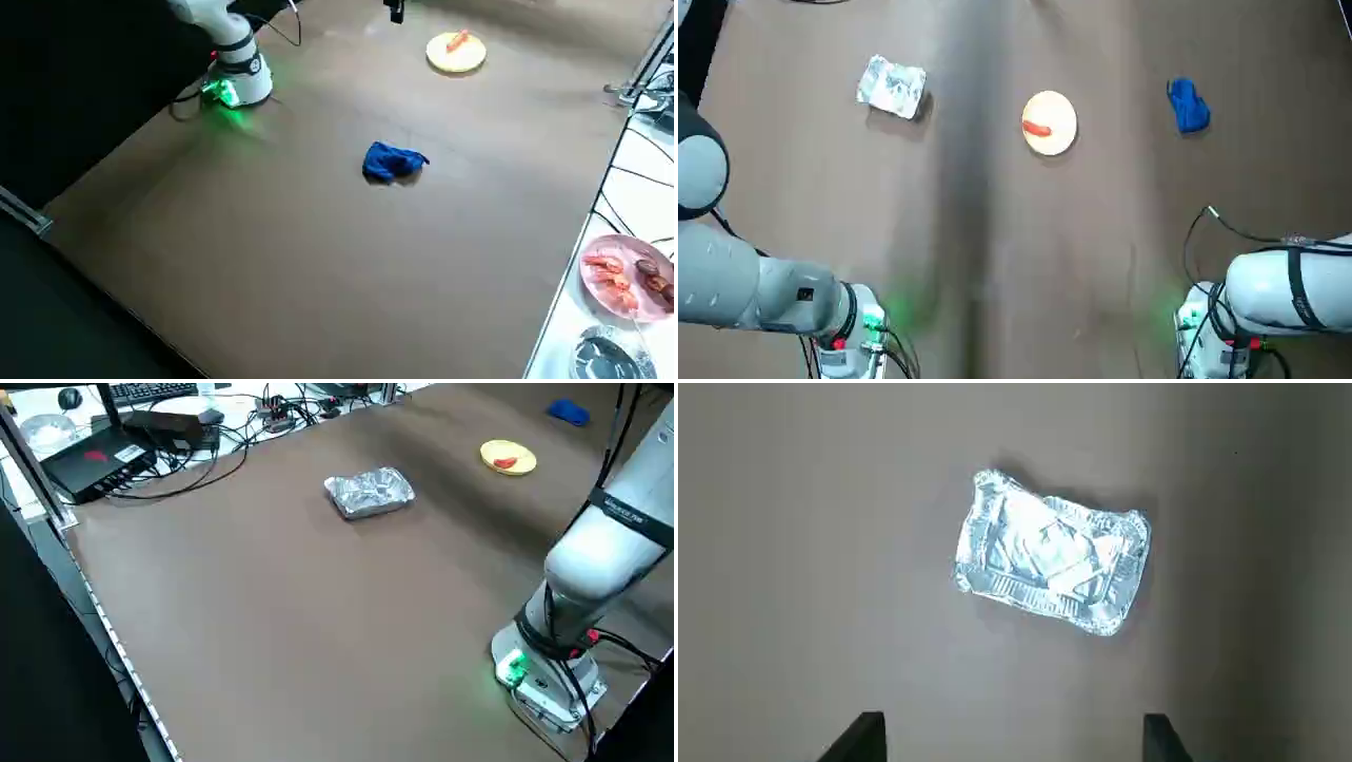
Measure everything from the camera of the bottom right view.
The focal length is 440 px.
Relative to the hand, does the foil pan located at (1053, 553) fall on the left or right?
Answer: Hmm, right.
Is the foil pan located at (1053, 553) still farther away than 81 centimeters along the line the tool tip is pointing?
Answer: nope
